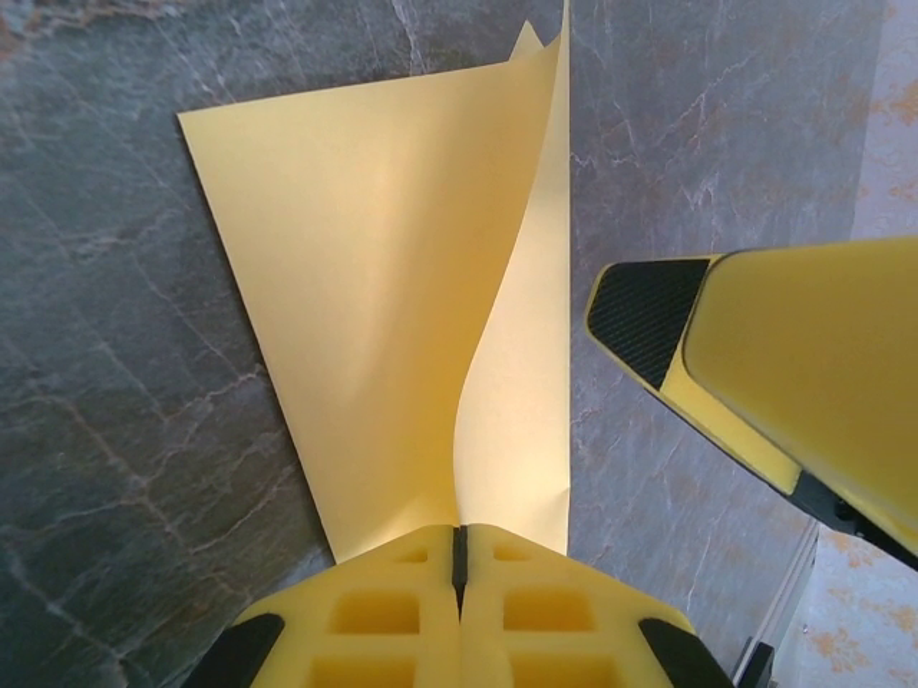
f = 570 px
- left or right to line up w/ the paper located at (x=393, y=214)?
- Left
- Should the arm shift up or down, in the image from its camera, to be aimed at the paper located at (x=393, y=214)?
- Up
- Tell me whether the jaws would still fall short of the paper located at (x=393, y=214) once pushed 0.01 m along their axis. Write 1 for yes and 0 for no.
- 1
